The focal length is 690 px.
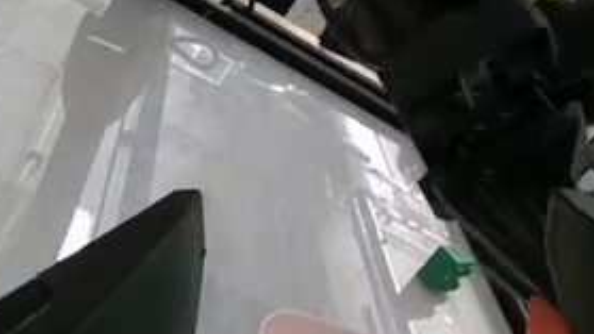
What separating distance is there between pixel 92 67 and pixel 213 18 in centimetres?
23.3

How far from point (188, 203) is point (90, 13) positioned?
460 mm

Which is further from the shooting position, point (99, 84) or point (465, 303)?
point (465, 303)

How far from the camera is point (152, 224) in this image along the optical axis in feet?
0.309

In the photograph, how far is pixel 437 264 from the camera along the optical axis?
21.43 inches

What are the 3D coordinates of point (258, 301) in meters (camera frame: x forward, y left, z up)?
(0.387, 0.021, -0.072)

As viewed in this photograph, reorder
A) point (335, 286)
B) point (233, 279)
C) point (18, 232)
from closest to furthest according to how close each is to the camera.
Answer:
point (18, 232), point (233, 279), point (335, 286)

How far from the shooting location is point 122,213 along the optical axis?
0.373 metres

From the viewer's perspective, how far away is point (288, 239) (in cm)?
45.3

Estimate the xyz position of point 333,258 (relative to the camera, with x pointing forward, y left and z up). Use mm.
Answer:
(470, -24, -60)

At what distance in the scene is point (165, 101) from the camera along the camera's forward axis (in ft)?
1.623

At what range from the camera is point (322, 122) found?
64.1 centimetres

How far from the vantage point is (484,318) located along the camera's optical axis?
1.756 feet

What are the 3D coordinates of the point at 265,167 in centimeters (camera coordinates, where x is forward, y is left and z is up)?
(50.9, 2.3, 0.1)

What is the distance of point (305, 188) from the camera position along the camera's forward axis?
52.3 cm

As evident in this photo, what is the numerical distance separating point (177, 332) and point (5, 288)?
22.5cm

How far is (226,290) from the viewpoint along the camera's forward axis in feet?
1.242

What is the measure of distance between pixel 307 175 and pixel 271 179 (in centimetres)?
4.9

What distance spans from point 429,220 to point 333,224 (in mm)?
146

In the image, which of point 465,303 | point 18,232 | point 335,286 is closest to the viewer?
point 18,232

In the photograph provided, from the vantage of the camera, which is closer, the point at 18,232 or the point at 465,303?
the point at 18,232

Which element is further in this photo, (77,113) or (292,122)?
(292,122)

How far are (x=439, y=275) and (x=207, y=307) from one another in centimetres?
23.7
